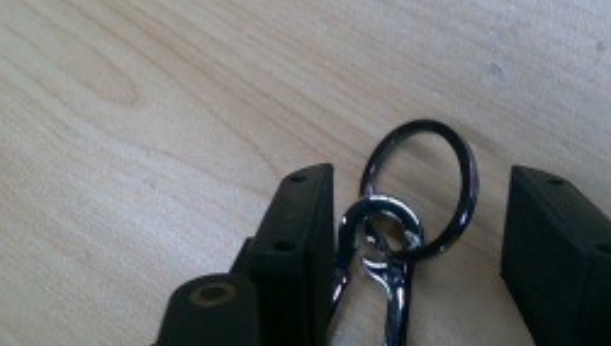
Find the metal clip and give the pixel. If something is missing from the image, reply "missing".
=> (366, 313)
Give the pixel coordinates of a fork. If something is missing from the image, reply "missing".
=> missing
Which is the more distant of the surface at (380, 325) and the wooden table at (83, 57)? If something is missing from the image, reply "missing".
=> My answer is the wooden table at (83, 57).
